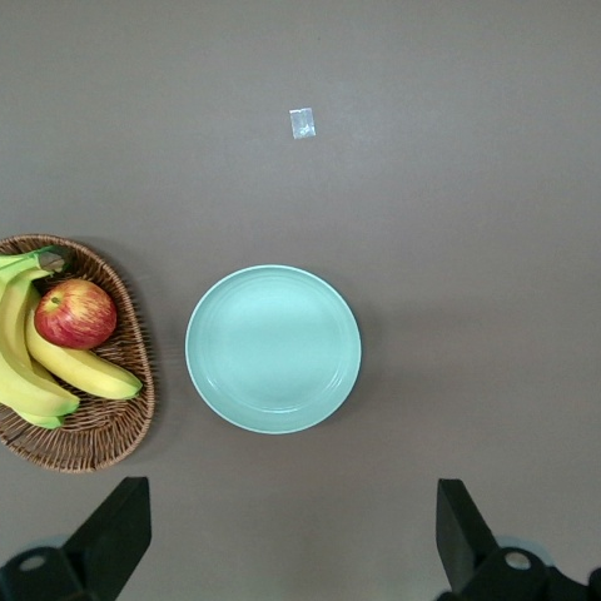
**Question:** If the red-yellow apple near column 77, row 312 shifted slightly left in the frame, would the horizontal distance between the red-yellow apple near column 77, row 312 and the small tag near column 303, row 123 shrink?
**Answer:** No.

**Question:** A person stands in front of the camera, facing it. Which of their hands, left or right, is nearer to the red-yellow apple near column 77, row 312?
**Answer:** Right.

